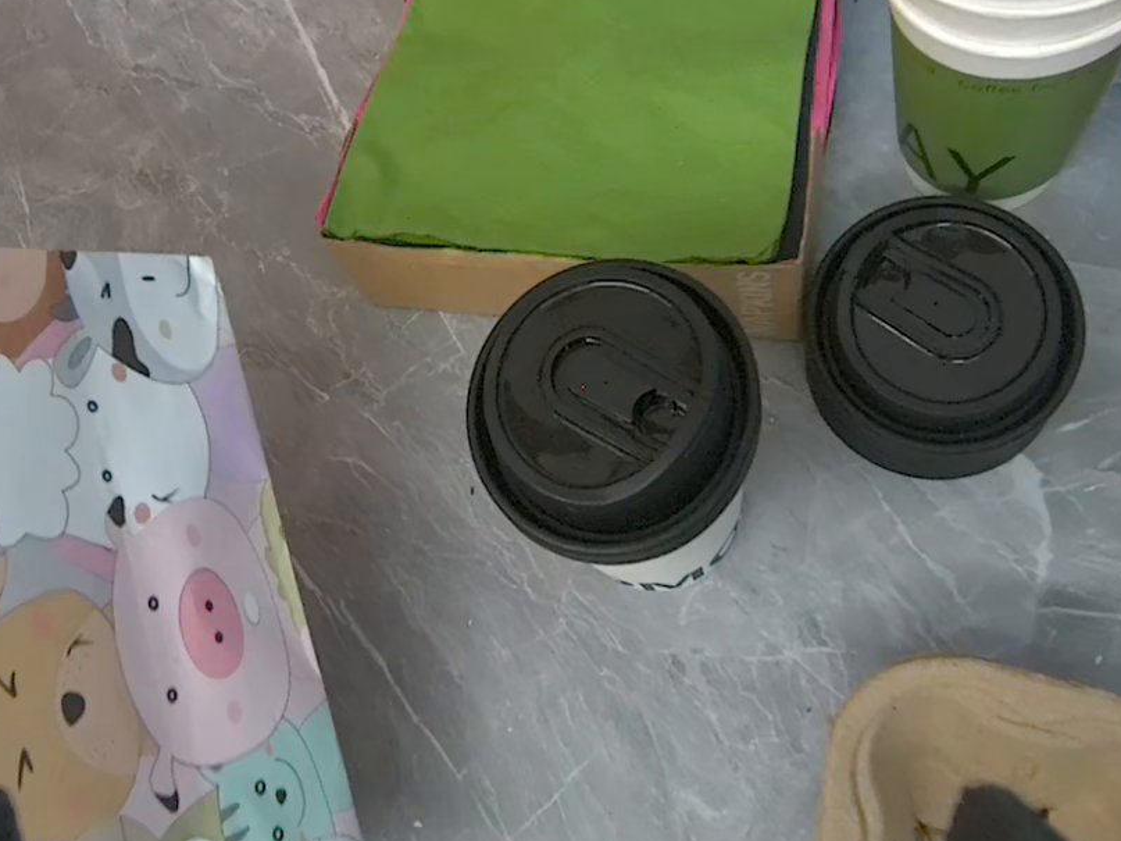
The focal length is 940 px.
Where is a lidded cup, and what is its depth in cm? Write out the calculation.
Pixel: (609, 403)
Edge pixels: (584, 563), (641, 261)
Apparent span = sqrt((641 - 584)^2 + (563 - 261)^2) = 307 px
Actual span: about 8.5 cm
Distance from the camera = focal length * actual span / apparent span = 940 * 8.5 / 307 = 26.0 cm
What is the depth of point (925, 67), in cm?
32.5
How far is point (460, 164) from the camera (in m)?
0.423
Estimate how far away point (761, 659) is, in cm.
34.0
